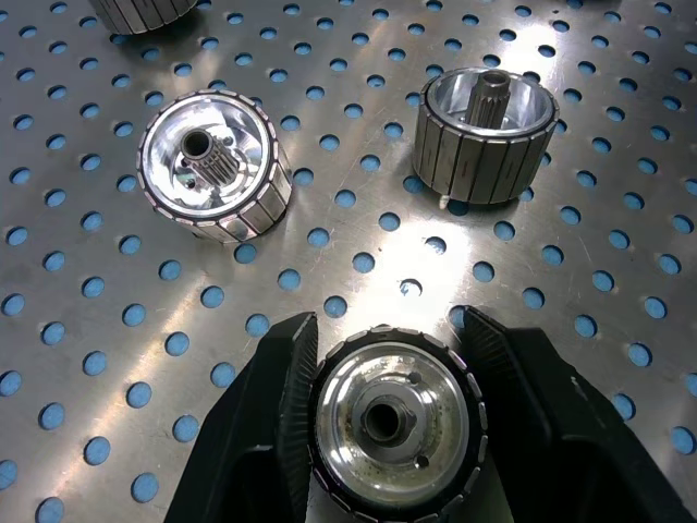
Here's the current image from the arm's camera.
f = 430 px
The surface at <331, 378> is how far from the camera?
About 9.5 cm.
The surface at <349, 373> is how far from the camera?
About 9.5 cm.
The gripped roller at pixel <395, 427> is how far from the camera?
About 8.8 cm.
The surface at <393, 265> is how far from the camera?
About 12.6 cm.
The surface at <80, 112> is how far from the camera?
About 15.5 cm.
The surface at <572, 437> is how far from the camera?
About 6.4 cm.
